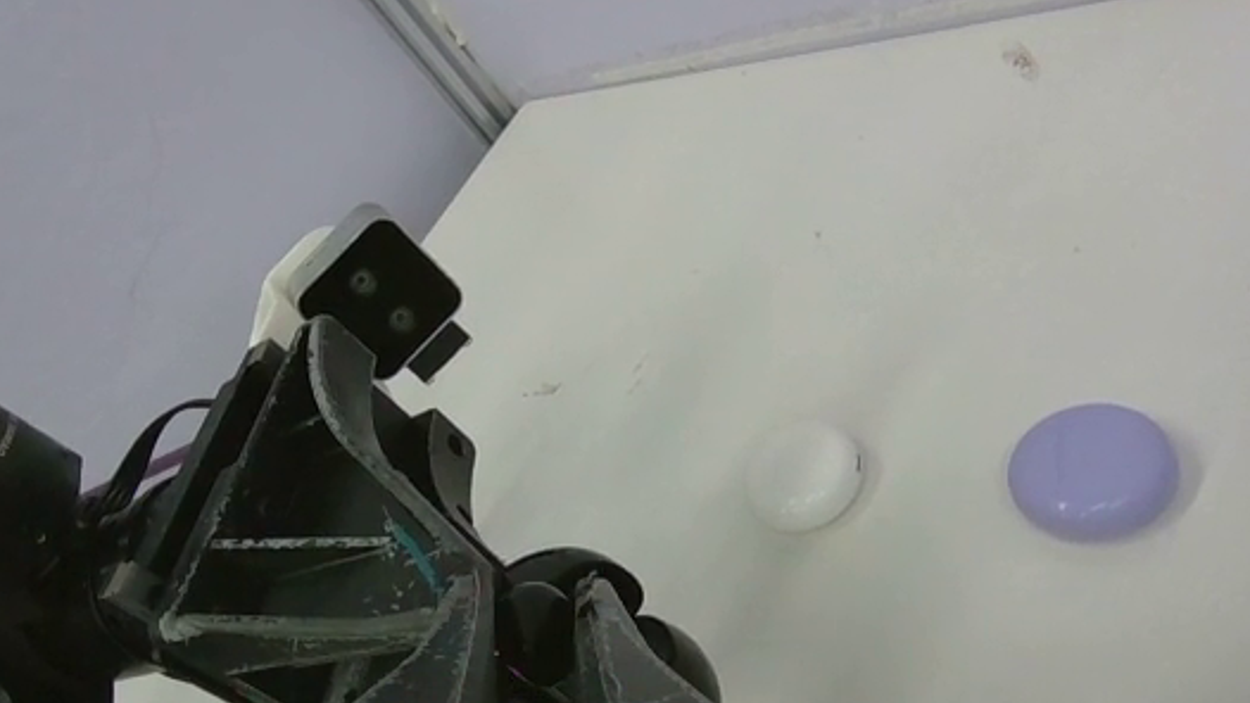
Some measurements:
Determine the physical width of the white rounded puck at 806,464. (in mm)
~48 mm
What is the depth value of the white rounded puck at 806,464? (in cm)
~38.6 cm
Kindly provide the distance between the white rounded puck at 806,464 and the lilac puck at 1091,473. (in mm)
~111 mm
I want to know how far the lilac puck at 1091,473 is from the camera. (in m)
~0.300 m
